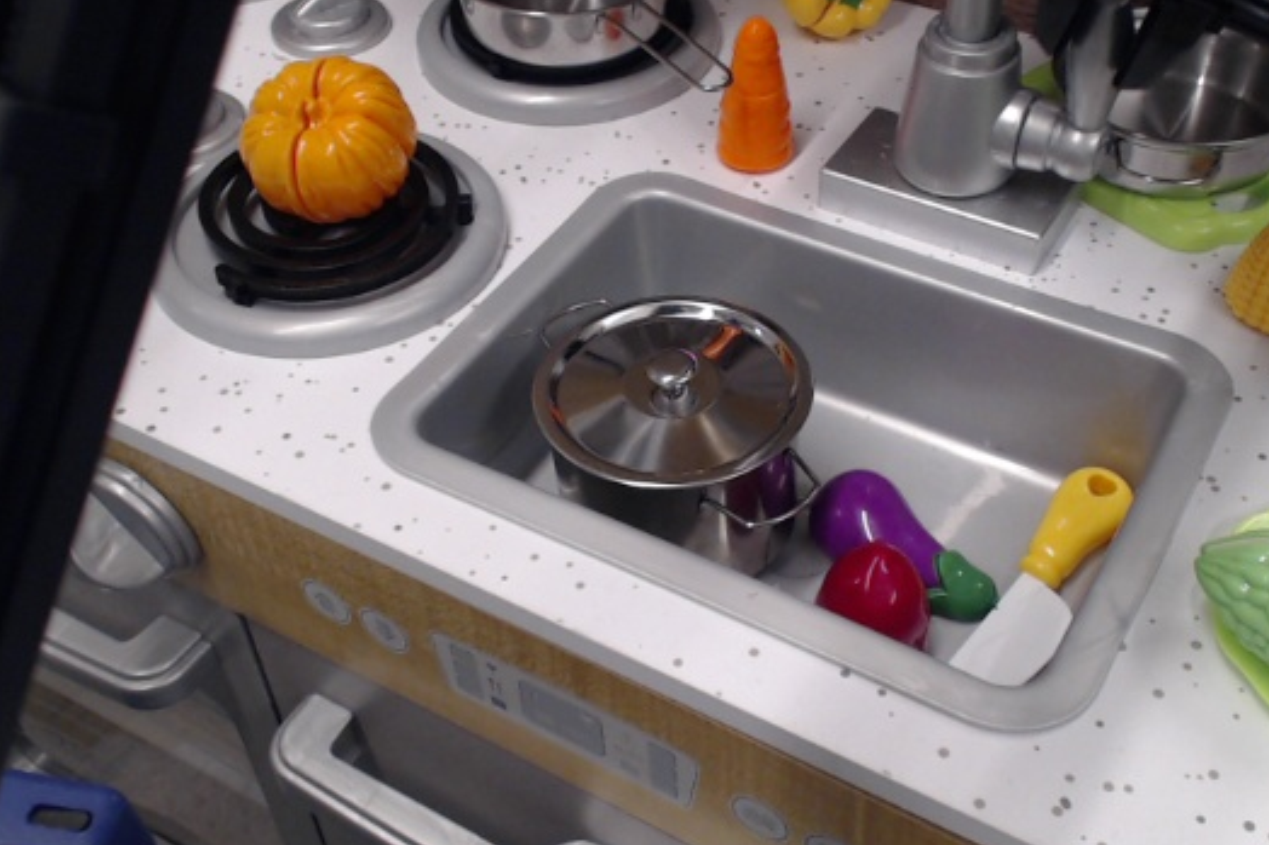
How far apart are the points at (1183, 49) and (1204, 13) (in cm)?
1.8
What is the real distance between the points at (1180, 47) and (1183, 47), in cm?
0.1
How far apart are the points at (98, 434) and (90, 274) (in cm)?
2.2
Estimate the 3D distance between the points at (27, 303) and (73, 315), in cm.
0.6
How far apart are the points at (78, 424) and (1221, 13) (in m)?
0.40
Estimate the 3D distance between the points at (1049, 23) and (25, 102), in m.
0.41
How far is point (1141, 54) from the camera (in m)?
0.49
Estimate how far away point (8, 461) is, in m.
0.17
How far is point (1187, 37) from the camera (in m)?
0.47
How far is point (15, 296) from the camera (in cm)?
16.2
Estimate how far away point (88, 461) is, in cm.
18.0
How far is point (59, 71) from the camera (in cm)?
15.3
